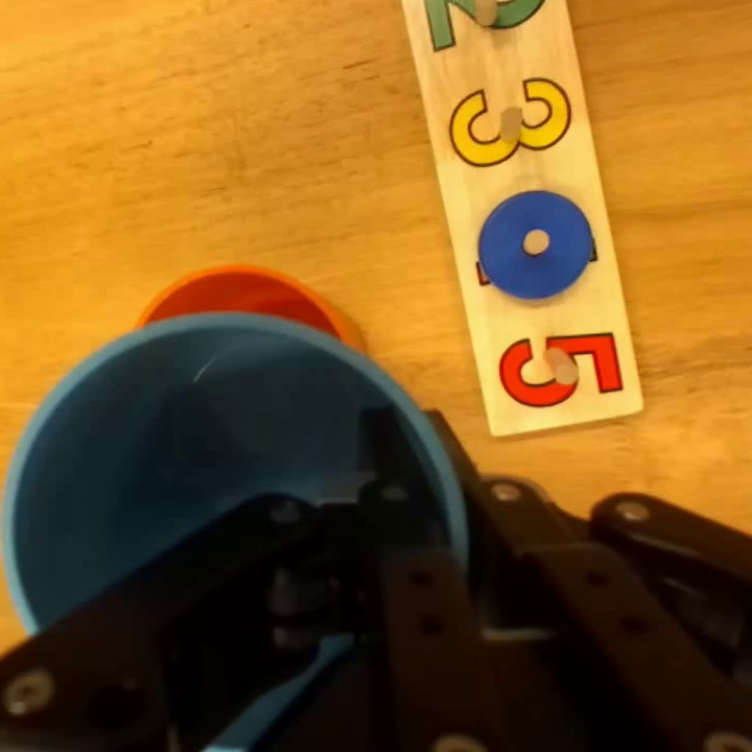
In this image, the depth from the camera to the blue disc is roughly 27.3 centimetres.
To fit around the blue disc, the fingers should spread 3.9 centimetres.
